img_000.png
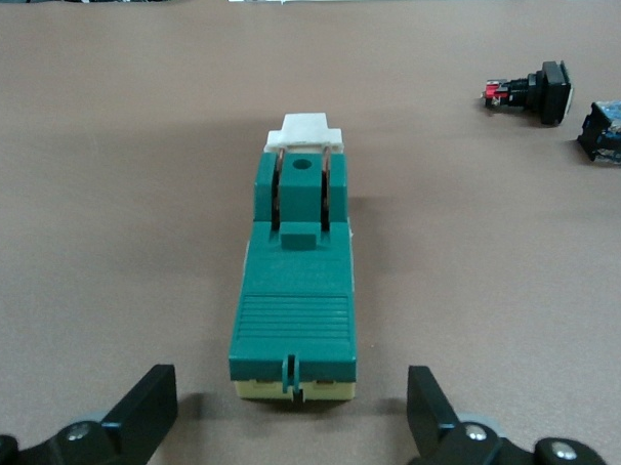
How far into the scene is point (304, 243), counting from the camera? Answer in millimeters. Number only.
166
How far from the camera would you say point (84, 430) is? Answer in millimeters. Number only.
105
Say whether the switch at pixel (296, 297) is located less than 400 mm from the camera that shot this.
Yes
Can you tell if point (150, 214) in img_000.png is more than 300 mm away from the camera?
No
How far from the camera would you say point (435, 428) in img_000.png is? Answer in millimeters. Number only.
114
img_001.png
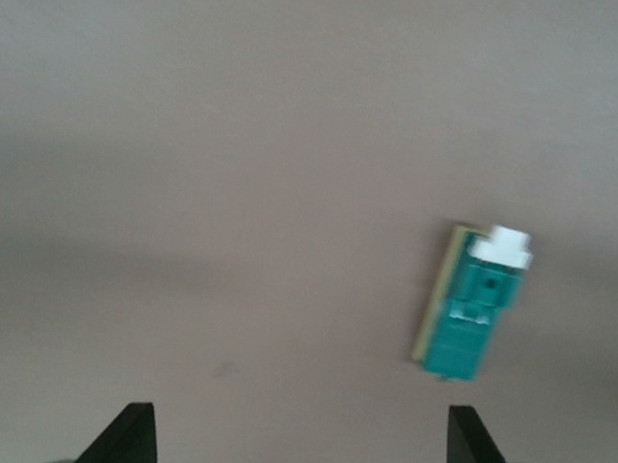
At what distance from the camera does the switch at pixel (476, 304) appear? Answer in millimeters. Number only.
362
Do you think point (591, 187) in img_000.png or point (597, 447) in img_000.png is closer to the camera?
point (597, 447) in img_000.png
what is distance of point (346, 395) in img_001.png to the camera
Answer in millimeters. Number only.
428
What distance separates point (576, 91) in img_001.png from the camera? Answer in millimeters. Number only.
371
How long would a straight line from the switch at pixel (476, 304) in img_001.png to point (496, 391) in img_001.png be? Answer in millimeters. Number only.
116
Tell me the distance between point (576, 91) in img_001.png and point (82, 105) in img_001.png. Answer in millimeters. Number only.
373
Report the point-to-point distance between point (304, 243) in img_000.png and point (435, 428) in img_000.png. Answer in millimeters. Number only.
84
